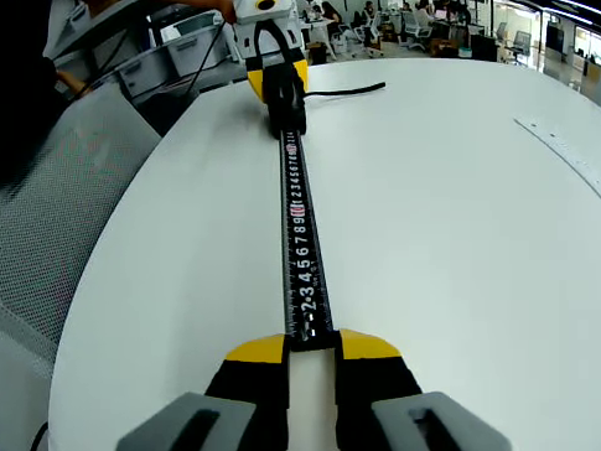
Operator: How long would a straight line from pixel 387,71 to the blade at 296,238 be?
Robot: ~0.508 metres.
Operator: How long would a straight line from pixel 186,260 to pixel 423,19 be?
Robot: ~5.572 metres.
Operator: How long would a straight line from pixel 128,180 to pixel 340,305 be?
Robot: ~0.383 metres.
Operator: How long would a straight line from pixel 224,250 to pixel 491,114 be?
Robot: ~0.399 metres.
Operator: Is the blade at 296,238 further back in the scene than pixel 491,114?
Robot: Nope.
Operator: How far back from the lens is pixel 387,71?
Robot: ~0.487 metres.
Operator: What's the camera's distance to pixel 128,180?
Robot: ~0.354 metres.
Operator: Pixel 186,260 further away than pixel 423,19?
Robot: Nope.
